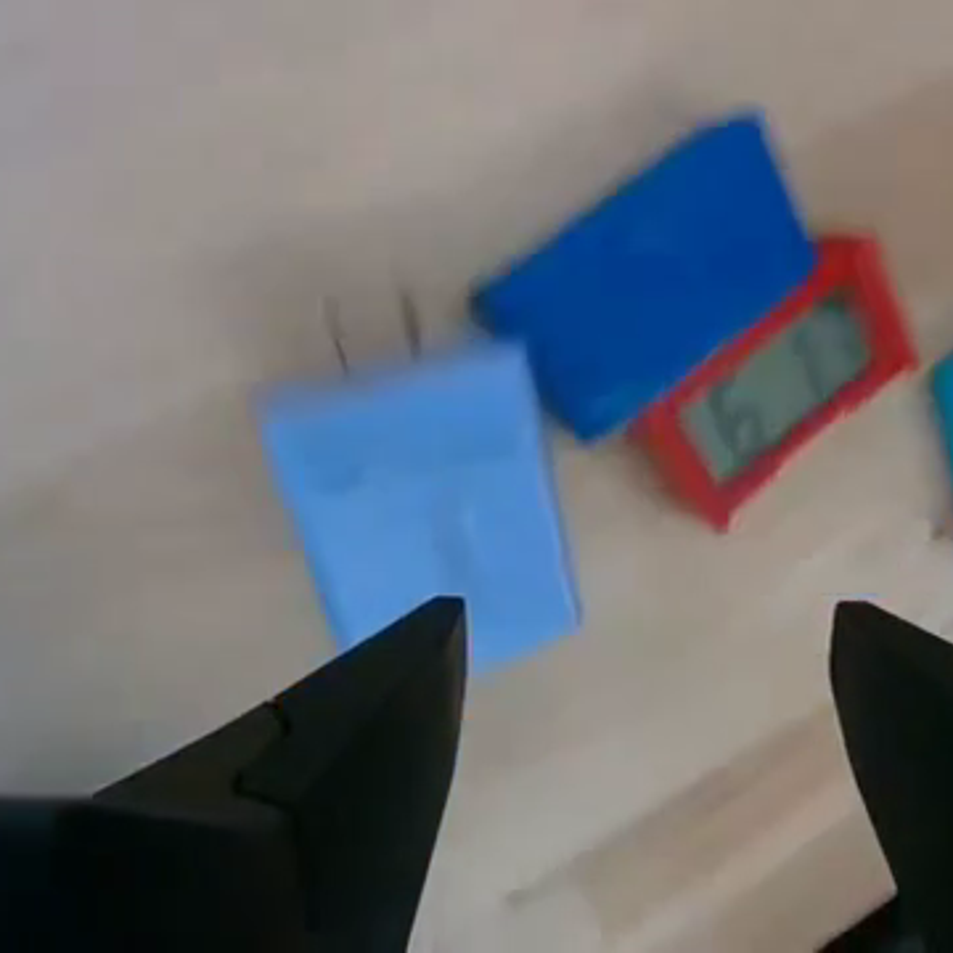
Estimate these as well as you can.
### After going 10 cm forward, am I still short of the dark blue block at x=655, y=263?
No.

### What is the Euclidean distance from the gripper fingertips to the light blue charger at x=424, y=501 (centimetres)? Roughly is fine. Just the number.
5

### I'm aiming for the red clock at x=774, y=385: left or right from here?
right

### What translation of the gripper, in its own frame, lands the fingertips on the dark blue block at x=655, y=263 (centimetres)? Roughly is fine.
1 right, 4 up and 7 forward

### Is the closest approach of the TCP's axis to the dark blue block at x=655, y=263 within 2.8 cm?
No.

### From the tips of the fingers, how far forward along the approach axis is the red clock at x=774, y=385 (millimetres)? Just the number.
85

